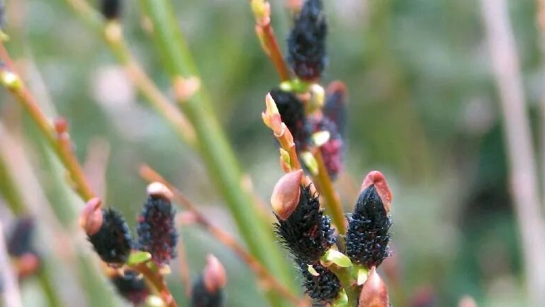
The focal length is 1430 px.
Query: Would you mind estimating how wide the dark purple catkin near (369, 223) is (m)? Tell me briefly.
Result: I'd put it at 0.008 metres.
Query: What's the biggest dimension of the dark purple catkin near (369, 223) (m)? Tell me briefly.
Result: About 0.017 metres.
Query: the depth at the dark purple catkin near (369, 223) (m)? Tell me briefly.
Result: About 0.255 metres from the camera.
